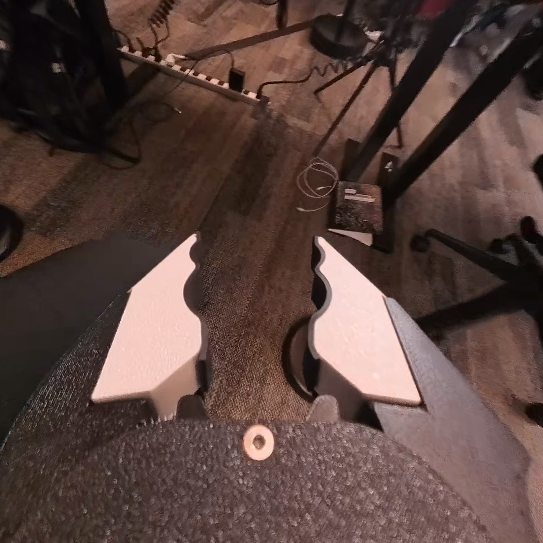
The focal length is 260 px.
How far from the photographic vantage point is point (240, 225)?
0.923m

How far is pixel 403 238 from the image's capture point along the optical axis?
1.065 metres

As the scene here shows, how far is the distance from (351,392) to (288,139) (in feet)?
4.195

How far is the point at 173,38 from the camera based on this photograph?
4.359ft

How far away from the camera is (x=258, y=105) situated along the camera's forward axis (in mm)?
1232

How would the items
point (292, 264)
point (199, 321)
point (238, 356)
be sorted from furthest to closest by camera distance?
point (292, 264), point (238, 356), point (199, 321)

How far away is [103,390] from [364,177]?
128.3cm

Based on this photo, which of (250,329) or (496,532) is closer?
(496,532)

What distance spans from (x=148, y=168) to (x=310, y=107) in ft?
2.906

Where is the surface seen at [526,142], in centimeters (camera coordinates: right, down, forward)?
(153.0, -78.4, 161.1)

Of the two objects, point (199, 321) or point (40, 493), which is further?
point (199, 321)

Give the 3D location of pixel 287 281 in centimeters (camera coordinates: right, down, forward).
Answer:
(5.0, 3.2, 87.2)

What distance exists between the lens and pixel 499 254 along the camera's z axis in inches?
44.81

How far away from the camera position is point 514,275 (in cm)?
86.2

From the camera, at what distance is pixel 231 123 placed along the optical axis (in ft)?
3.733

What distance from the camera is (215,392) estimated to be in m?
0.691

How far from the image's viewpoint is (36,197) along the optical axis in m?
0.802

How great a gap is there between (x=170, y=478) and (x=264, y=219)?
0.941 metres

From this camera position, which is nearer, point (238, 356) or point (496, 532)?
point (496, 532)

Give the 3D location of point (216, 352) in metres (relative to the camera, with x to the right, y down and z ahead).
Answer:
(-0.159, 0.225, 0.731)

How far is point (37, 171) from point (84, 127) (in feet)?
0.719

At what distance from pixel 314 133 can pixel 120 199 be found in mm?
914

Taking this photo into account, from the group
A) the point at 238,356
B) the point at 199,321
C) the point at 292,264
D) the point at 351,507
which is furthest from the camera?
the point at 292,264
